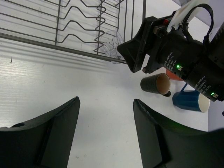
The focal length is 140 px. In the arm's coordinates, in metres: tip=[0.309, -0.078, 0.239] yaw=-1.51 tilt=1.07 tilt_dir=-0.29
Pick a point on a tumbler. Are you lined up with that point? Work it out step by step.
Tumbler: at (111, 44)
Spot straight below the gripper: (61, 98)
Error right in the image ≈ 0.139 m
Error up in the image ≈ 0.168 m
Image right, in the arm's axes = (cos(yaw), sin(yaw)) = (cos(-1.51), sin(-1.51)) = (0.061, -0.998)
Image up, in the arm's axes = (-sin(yaw), cos(yaw)) = (0.998, 0.061)
Move = error right × image right + error up × image up = 0.139 × (0.061, -0.998) + 0.168 × (0.998, 0.061) = (0.176, -0.128) m
Target = tip + move = (0.309, -0.078) + (0.176, -0.128) = (0.485, -0.206) m
Distance to move = √(0.176² + (-0.128)²) = 0.218 m
Lined up (within 0.02 m)? 0.218 ≥ 0.02, so no
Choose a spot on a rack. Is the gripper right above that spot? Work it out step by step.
Rack: at (35, 41)
Spot straight below the gripper: (61, 98)
Error right in the image ≈ -0.065 m
Error up in the image ≈ 0.126 m
Image right, in the arm's axes = (cos(yaw), sin(yaw)) = (cos(-1.51), sin(-1.51)) = (0.061, -0.998)
Image up, in the arm's axes = (-sin(yaw), cos(yaw)) = (0.998, 0.061)
Move = error right × image right + error up × image up = -0.065 × (0.061, -0.998) + 0.126 × (0.998, 0.061) = (0.122, 0.073) m
Target = tip + move = (0.309, -0.078) + (0.122, 0.073) = (0.431, -0.005) m
Distance to move = √(0.122² + 0.073²) = 0.142 m
Lined up (within 0.02 m)? 0.142 ≥ 0.02, so no
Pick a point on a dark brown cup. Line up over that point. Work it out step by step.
Dark brown cup: at (156, 84)
Spot straight below the gripper: (61, 98)
Error right in the image ≈ 0.258 m
Error up in the image ≈ 0.045 m
Image right, in the arm's axes = (cos(yaw), sin(yaw)) = (cos(-1.51), sin(-1.51)) = (0.061, -0.998)
Image up, in the arm's axes = (-sin(yaw), cos(yaw)) = (0.998, 0.061)
Move = error right × image right + error up × image up = 0.258 × (0.061, -0.998) + 0.045 × (0.998, 0.061) = (0.061, -0.255) m
Target = tip + move = (0.309, -0.078) + (0.061, -0.255) = (0.370, -0.333) m
Distance to move = √(0.061² + (-0.255)²) = 0.262 m
Lined up already (within 0.02 m)? 0.262 ≥ 0.02, so no
